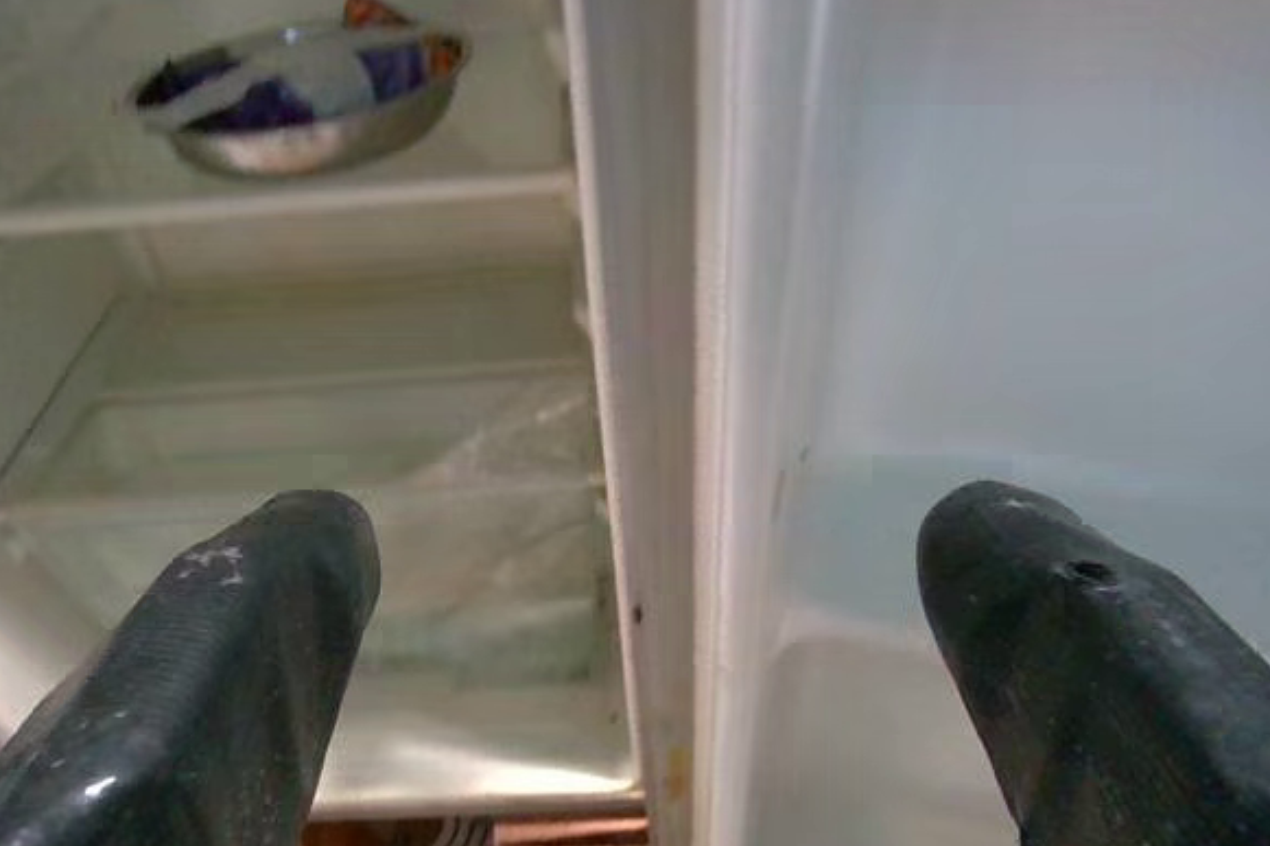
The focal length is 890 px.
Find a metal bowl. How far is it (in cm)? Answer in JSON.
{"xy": [298, 106], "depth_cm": 40.1}
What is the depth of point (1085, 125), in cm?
19.0
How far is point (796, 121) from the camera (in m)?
0.157
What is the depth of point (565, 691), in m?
0.676
